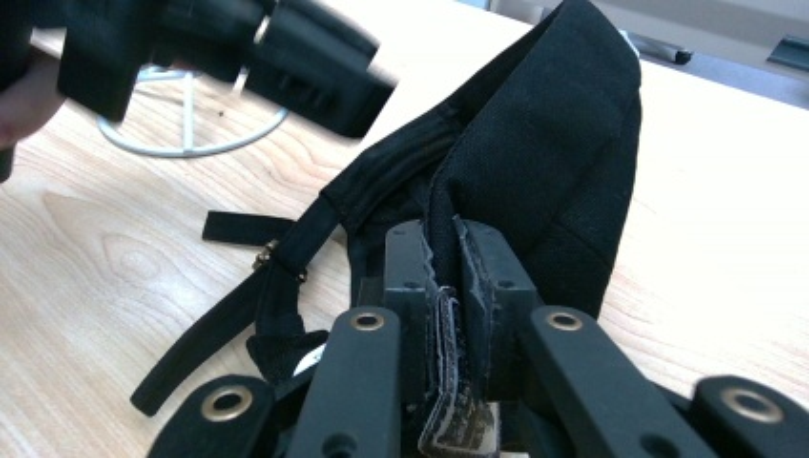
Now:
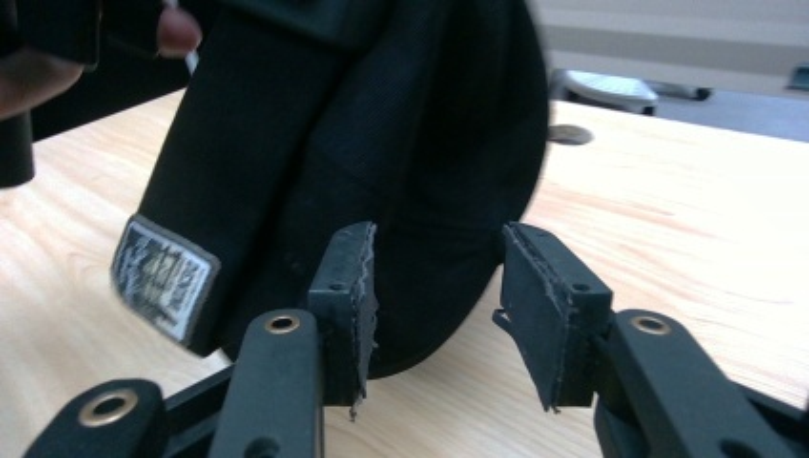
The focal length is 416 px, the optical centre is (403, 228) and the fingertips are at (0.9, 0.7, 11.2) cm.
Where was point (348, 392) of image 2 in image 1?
[418, 389]
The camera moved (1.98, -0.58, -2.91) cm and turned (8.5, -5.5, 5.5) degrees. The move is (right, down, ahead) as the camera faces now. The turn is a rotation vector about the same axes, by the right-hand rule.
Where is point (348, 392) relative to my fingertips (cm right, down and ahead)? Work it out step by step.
Same point in image 1: (418, 389)
Lens distortion: small
Corrected for the turn = (418, 389) rotated by (-8.5, 5.5, -5.5) degrees = (481, 463)
Shift in x = 481 - 348 = 133 px
Pixels from centre = 481 - 403 = 78 px
Depth = (focal length · move right - pixels from centre · move ahead) / shift = (416 · 1.98 - 78 · (-2.91)) / 133 = (823.68 - (-226.98)) / 133 = 1050.66 / 133 = 7.9 cm
Right of the camera = (x - centre x) · depth / focal length = (348 - 403) · 7.9 / 416 = -1.0 cm
Down from the camera = (y - centre y) · depth / focal length = (392 - 228) · 7.9 / 416 = 3.1 cm
From the fingertips = (right, down, depth) - fingertips = (-1.0, 3.1, 7.9) - (0.9, 0.7, 11.2) = (-1.9, 2.4, -3.3) cm
Between the fingers? maybe
